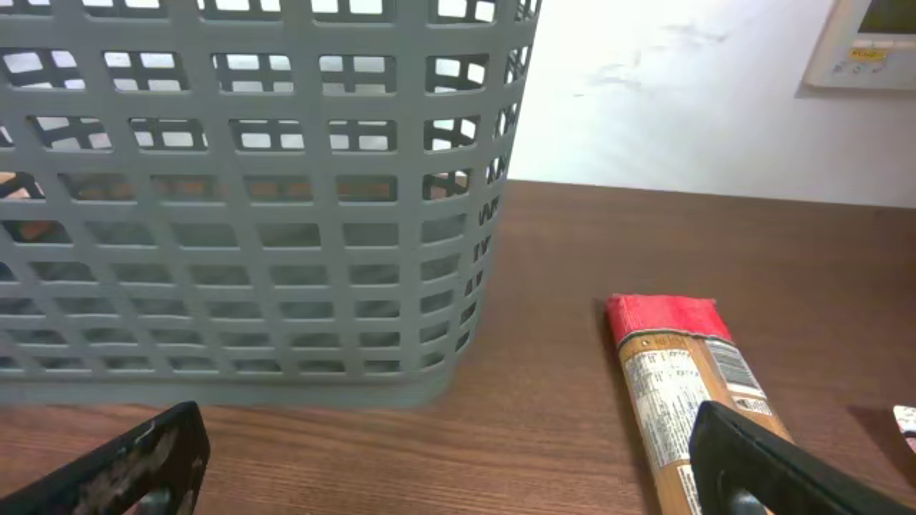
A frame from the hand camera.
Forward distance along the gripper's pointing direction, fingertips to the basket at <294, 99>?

4 in.

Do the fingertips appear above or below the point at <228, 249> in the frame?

Below.

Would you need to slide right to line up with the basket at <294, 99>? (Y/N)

N.

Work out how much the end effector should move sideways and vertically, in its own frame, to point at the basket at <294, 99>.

2 in to the left, 2 in up.

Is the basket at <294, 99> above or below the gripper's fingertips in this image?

Above.

